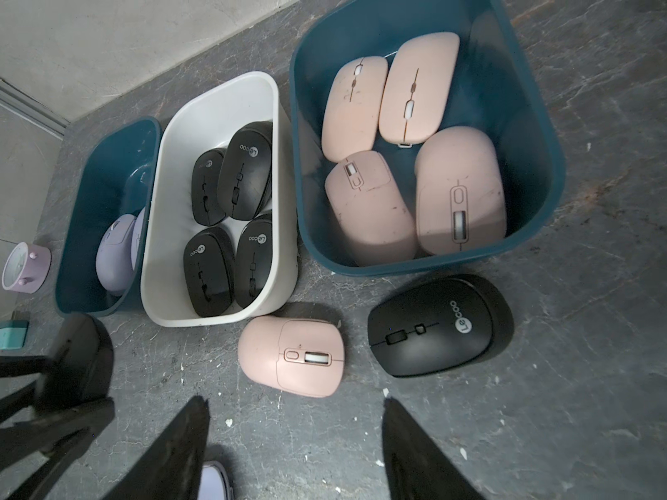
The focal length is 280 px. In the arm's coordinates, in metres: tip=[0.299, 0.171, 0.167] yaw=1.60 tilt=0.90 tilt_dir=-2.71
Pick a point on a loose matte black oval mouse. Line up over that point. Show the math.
Loose matte black oval mouse: pixel (440, 325)
Where the gripper would land: (382, 380)
Error right in the picture ≈ 0.048 m
Error up in the picture ≈ 0.038 m
Picture right, in the arm's axes = (cos(yaw), sin(yaw)) = (cos(1.60), sin(1.60)) = (-0.029, 1.000)
Picture up, in the arm's axes = (-sin(yaw), cos(yaw)) = (-1.000, -0.029)
Move = error right × picture right + error up × picture up = 0.048 × (-0.029, 1.000) + 0.038 × (-1.000, -0.029) = (-0.039, 0.047) m
Target = tip + move = (0.299, 0.171) + (-0.039, 0.047) = (0.260, 0.218) m
Distance to move = √((-0.039)² + 0.047²) = 0.061 m
Lined up already (within 0.02 m)? 0.061 ≥ 0.02, so no
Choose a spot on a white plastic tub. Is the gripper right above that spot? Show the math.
White plastic tub: pixel (214, 104)
Where the gripper would land: (382, 380)
Error right in the picture ≈ -0.155 m
Error up in the picture ≈ 0.276 m
Picture right, in the arm's axes = (cos(yaw), sin(yaw)) = (cos(1.60), sin(1.60)) = (-0.029, 1.000)
Picture up, in the arm's axes = (-sin(yaw), cos(yaw)) = (-1.000, -0.029)
Move = error right × picture right + error up × picture up = -0.155 × (-0.029, 1.000) + 0.276 × (-1.000, -0.029) = (-0.272, -0.163) m
Target = tip + move = (0.299, 0.171) + (-0.272, -0.163) = (0.027, 0.008) m
Distance to move = √((-0.272)² + (-0.163)²) = 0.317 m
Lined up (within 0.02 m)? 0.317 ≥ 0.02, so no
